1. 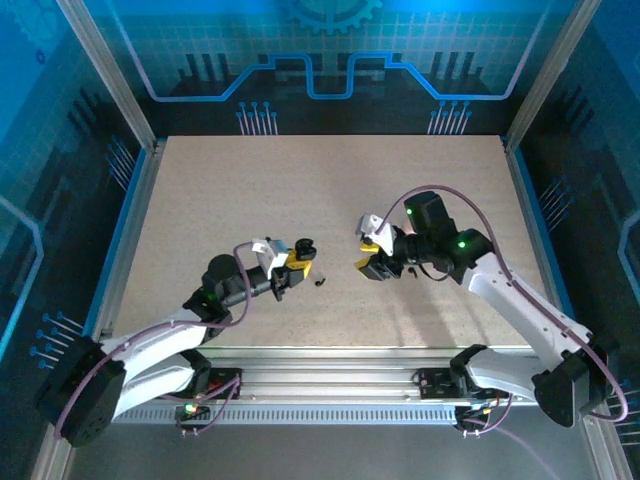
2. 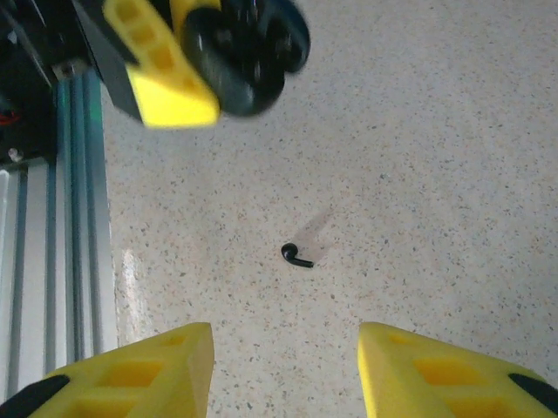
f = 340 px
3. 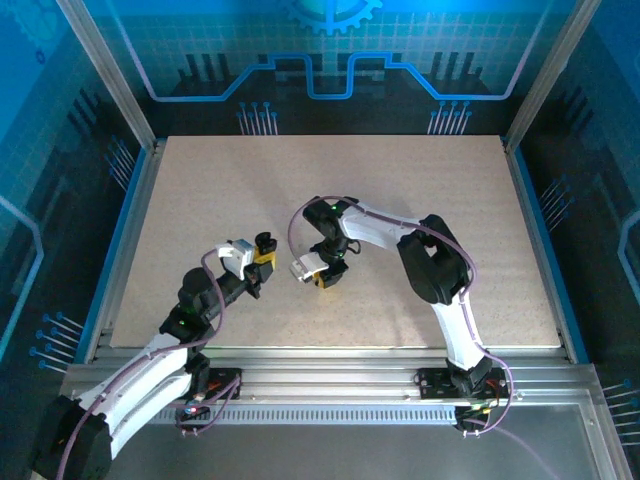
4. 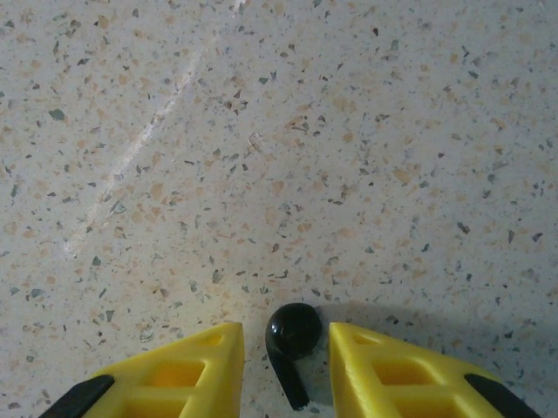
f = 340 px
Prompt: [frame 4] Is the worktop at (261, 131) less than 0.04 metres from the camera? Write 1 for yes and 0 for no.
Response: 0

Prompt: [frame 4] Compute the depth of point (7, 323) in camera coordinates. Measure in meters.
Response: 0.111 metres.

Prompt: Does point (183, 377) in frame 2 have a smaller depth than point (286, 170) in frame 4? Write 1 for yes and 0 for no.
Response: 1

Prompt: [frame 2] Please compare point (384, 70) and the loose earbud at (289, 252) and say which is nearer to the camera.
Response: The loose earbud at (289, 252).

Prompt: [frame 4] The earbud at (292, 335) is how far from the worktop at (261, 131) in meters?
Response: 0.062 metres.

